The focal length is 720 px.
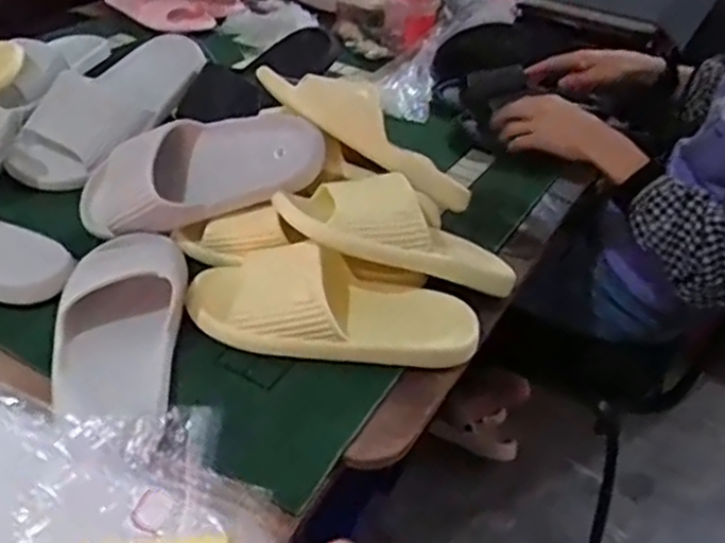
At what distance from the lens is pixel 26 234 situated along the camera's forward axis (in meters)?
0.714

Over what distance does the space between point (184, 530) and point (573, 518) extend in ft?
3.502

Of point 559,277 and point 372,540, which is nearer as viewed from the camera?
point 559,277

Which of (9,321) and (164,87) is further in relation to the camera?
(164,87)

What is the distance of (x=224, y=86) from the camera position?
92.2 cm

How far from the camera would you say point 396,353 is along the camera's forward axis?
2.108 feet

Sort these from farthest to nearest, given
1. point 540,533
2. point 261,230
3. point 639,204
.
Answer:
point 540,533
point 639,204
point 261,230

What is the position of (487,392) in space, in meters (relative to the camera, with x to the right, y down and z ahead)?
(0.265, 0.257, 1.519)

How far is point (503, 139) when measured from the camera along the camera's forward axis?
3.325 ft

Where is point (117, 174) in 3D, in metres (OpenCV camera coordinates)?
(-0.258, -0.102, 0.755)

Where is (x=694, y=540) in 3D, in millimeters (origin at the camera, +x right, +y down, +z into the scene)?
(689, 558, 1491)

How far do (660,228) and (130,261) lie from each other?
60.6cm

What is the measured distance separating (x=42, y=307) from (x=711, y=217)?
728 millimetres

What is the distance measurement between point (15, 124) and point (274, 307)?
0.475 metres

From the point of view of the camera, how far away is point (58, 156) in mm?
865

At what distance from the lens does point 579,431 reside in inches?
61.14

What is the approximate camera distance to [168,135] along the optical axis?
2.440 ft

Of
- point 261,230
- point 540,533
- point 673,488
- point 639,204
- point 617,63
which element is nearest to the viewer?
point 261,230

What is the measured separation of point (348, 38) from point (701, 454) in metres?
1.212

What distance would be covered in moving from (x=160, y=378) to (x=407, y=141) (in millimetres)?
658

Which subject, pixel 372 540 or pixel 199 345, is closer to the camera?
pixel 199 345

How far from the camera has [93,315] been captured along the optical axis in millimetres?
626

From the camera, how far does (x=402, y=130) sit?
1.154 m
